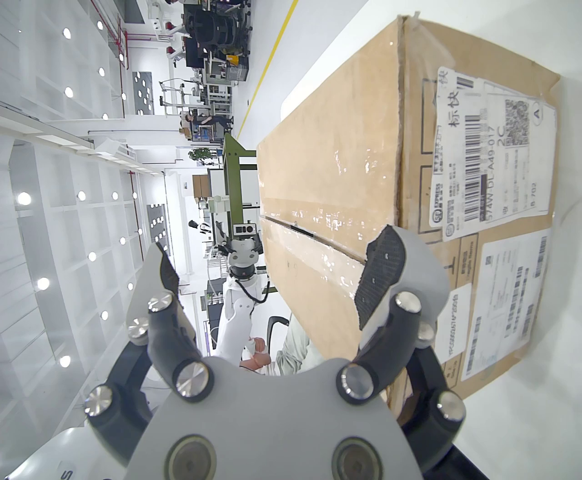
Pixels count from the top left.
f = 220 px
Q: Judging by depth only, is pixel (389, 280) nearer to the viewer than pixel (56, 164)? Answer yes or no.
A: Yes
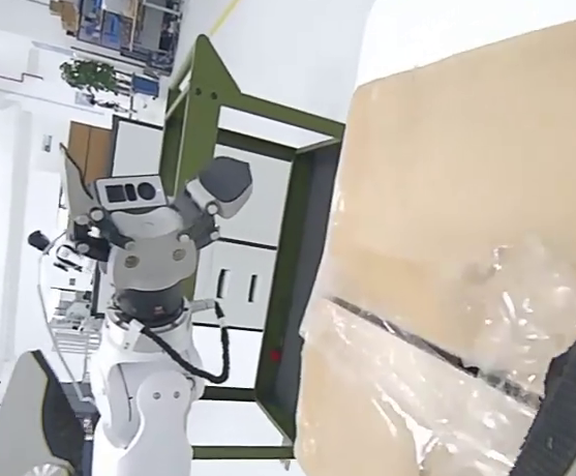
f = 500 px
Q: Judging by depth only, is pixel (242, 202) nearer to the viewer than pixel (477, 87)? Answer yes or no.
A: No
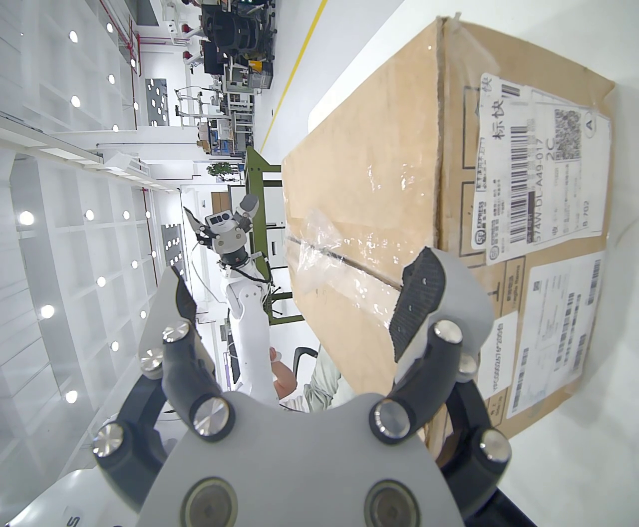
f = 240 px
Q: Judging by depth only, is pixel (81, 278) nearer to the viewer than pixel (298, 32)? Answer yes or no.
A: No
